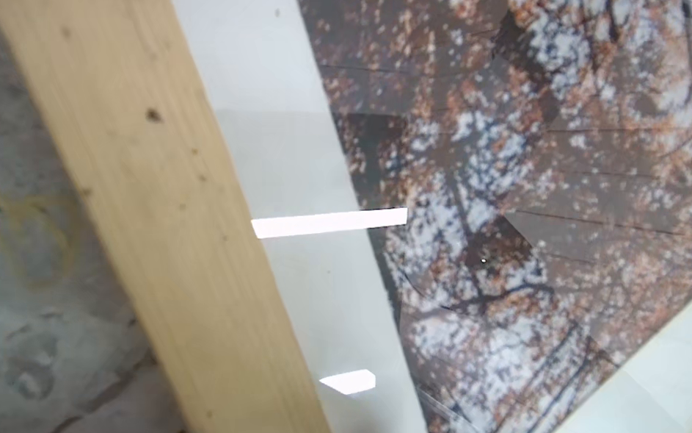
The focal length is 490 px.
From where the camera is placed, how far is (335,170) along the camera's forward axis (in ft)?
0.306

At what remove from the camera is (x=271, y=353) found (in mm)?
86

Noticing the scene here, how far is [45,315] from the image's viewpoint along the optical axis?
0.077 metres

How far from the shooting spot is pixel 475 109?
108mm

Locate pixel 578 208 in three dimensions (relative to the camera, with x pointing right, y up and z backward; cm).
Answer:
(5.9, 0.2, -13.0)

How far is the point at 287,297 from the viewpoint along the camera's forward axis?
0.094 meters

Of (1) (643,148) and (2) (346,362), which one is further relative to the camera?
(1) (643,148)

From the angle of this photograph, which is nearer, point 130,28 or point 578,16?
point 130,28

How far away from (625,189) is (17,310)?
14.4 cm

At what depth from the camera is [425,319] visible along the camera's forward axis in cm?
11.1

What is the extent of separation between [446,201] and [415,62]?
0.028 m

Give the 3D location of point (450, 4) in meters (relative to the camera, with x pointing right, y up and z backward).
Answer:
(0.021, 0.040, -0.101)

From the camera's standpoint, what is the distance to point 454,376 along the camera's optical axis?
11.8 centimetres

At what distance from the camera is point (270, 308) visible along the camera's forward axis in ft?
0.277

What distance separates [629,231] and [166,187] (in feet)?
0.414

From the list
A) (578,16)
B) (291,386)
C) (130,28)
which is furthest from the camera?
(578,16)

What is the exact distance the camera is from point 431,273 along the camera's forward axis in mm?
109

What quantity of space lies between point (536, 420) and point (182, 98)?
0.118m

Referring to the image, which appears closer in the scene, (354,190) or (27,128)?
(27,128)

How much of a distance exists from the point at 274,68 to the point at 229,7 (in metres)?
0.012

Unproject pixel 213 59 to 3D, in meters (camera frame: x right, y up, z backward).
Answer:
(-0.022, 0.024, -0.079)

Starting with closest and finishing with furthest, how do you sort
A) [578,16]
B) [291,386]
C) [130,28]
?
[130,28] < [291,386] < [578,16]

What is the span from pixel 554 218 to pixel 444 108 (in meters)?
0.044
